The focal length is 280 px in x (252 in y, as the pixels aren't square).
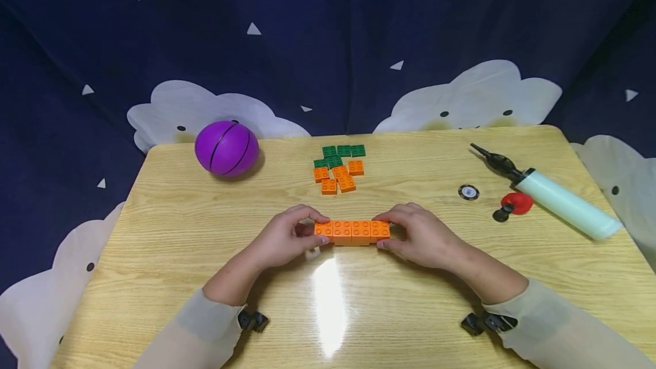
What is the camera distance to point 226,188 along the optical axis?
2.015ft

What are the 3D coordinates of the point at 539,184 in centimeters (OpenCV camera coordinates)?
(39.1, 0.0, 52.6)

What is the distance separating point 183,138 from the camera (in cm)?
67.8

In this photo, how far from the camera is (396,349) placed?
0.432 m

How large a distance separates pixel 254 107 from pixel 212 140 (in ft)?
0.417

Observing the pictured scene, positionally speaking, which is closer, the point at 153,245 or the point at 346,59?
the point at 346,59

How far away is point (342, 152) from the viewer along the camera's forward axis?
636mm

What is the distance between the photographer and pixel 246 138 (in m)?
0.558

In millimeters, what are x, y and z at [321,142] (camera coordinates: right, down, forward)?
(-17, -113, 664)

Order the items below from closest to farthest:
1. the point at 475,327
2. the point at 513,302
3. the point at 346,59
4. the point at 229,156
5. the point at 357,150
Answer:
the point at 513,302 < the point at 475,327 < the point at 346,59 < the point at 229,156 < the point at 357,150

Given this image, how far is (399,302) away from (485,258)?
0.164 m

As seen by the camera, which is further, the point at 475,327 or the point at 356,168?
the point at 356,168

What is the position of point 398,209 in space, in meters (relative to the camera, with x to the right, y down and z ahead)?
(0.115, 0.046, 0.460)

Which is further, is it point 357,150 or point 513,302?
point 357,150

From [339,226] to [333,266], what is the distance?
0.092m

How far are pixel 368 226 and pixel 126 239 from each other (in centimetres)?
49.6

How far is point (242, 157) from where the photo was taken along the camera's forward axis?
56.1 cm

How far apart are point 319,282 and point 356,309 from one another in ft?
0.257

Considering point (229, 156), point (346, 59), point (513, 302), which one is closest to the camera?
point (513, 302)

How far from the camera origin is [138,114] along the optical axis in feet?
1.987

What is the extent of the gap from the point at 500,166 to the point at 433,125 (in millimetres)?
174

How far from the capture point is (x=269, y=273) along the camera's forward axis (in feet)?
1.653

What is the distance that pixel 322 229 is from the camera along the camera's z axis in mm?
470
